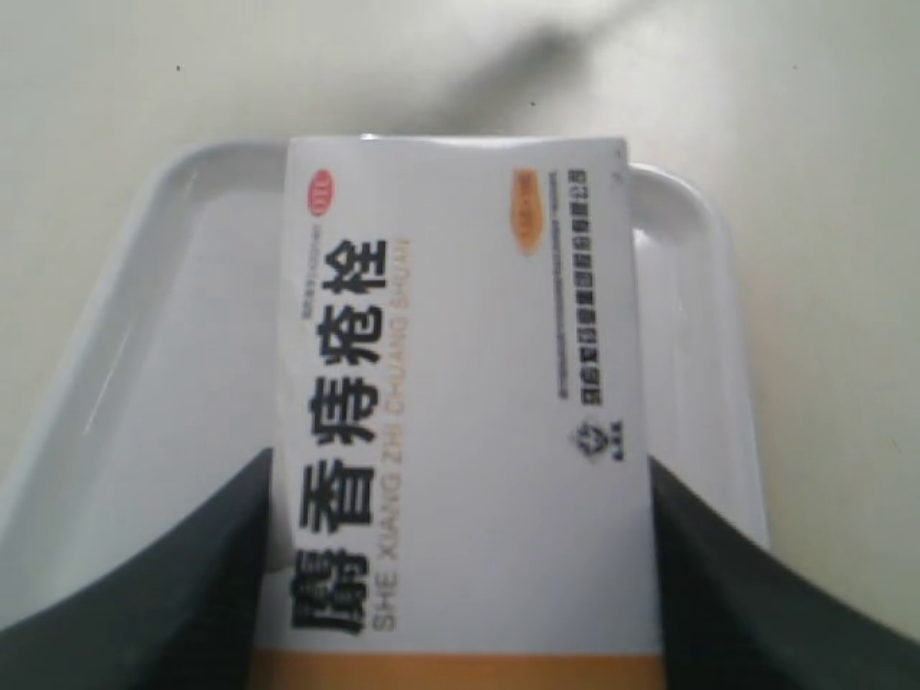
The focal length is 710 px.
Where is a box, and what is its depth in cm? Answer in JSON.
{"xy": [462, 424], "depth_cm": 9.4}
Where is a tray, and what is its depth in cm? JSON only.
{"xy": [158, 408], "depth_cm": 20.2}
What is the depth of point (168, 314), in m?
0.219
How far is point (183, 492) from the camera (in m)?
0.189
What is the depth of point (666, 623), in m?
0.090
